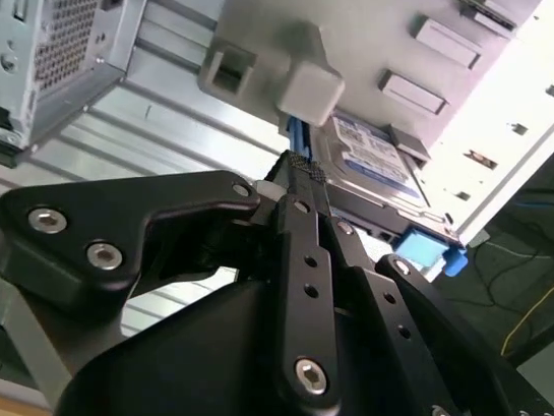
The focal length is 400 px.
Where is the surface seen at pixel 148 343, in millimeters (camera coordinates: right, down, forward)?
(-21, 22, 67)

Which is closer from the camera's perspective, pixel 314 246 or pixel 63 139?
pixel 314 246

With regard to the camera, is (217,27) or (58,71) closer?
(58,71)

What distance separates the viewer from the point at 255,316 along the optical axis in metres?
0.084

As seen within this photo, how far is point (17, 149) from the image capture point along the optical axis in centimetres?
20.7

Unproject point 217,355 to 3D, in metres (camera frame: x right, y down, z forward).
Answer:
(-0.011, 0.026, 0.071)

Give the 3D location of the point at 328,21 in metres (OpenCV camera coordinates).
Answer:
(0.041, -0.147, 0.314)

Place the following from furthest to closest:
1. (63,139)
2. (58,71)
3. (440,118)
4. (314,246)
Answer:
1. (63,139)
2. (440,118)
3. (58,71)
4. (314,246)

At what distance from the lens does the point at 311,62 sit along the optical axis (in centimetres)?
20.2

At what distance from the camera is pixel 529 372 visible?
1.678 m

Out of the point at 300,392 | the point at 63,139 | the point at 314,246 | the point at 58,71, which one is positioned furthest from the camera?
the point at 63,139

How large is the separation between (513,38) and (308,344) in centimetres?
35.4

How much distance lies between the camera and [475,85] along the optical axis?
1.109ft

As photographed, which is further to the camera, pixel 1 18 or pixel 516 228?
pixel 516 228

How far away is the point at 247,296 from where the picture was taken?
8.8 cm

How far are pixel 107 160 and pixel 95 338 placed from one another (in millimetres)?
361

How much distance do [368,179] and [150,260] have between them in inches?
7.07

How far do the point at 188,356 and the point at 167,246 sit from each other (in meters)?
0.038

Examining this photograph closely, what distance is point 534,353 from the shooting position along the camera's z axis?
167.7 centimetres

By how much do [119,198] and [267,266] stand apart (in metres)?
0.040

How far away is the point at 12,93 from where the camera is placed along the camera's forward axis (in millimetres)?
186

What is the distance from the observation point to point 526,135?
1.217ft

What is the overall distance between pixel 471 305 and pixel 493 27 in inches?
60.83
